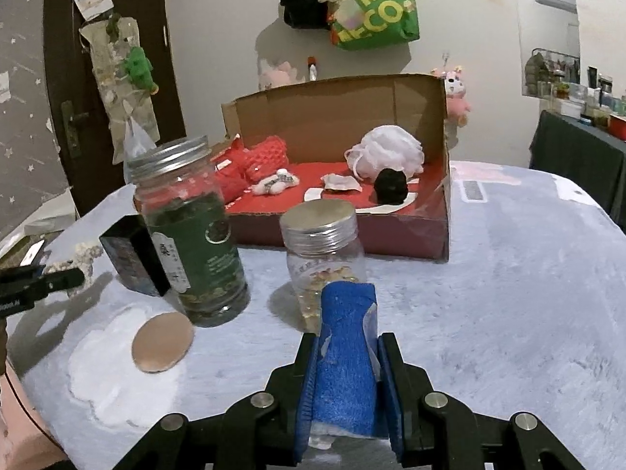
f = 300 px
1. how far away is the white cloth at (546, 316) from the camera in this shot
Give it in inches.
About 6.6 in
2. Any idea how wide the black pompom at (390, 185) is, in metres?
About 0.036 m
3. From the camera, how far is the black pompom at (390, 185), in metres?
About 0.304 m
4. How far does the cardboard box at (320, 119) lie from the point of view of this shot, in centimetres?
About 43.1 cm
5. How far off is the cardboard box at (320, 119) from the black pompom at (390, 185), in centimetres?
About 21.2 cm
